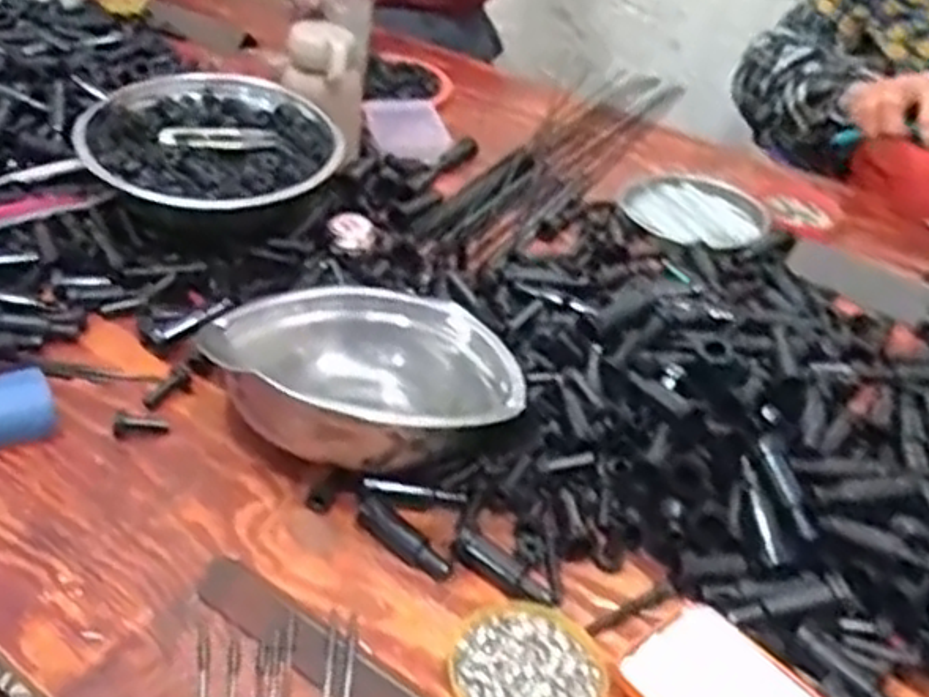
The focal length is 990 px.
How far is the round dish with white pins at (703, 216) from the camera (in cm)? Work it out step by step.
Edges: (616, 201), (770, 220)
Actual span ≈ 15.0 cm
Span in the image = sqrt((770 - 616)^2 + (220 - 201)^2) = 155 px
Distance = focal length * actual span / span in the image = 990 * 15.0 / 155 = 95.8 cm
